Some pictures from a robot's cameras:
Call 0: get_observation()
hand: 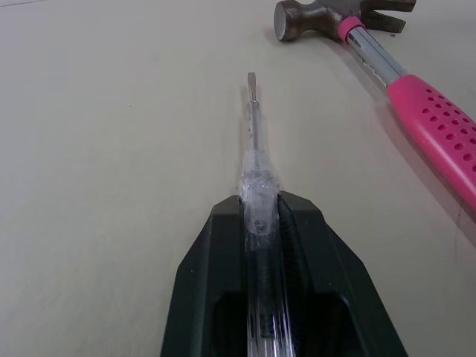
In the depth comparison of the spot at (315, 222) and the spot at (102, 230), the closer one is the spot at (315, 222).
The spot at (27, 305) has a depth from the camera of 9 cm.
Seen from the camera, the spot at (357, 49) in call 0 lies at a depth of 16 cm.
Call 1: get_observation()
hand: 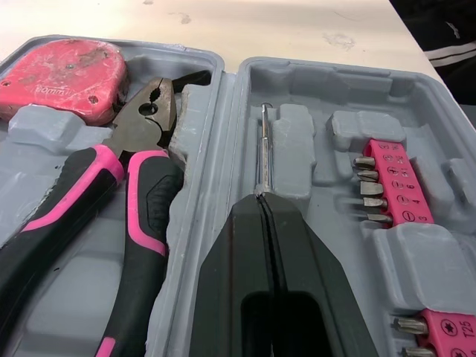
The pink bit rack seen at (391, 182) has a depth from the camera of 12 cm.
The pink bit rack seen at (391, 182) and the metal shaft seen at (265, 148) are 5 cm apart.
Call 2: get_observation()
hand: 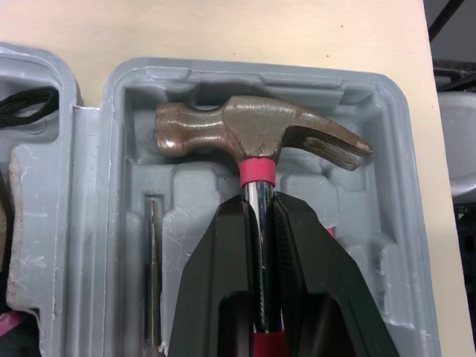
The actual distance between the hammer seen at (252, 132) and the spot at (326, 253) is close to 5 cm.
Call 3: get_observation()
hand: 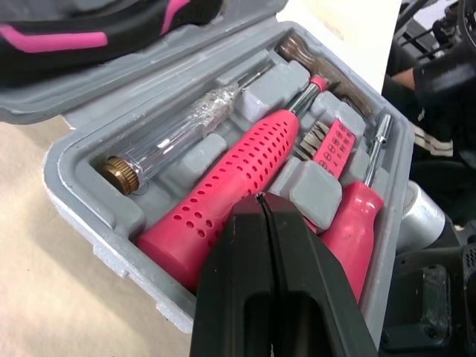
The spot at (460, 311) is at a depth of 17 cm.
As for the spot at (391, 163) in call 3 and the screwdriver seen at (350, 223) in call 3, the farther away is the spot at (391, 163) in call 3.
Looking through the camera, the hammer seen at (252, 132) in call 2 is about 10 cm away.
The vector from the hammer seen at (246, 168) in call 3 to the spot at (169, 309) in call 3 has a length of 6 cm.
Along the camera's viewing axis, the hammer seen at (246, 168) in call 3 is 11 cm out.
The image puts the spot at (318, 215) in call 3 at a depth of 11 cm.
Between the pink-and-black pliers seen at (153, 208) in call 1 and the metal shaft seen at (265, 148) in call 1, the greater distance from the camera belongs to the metal shaft.
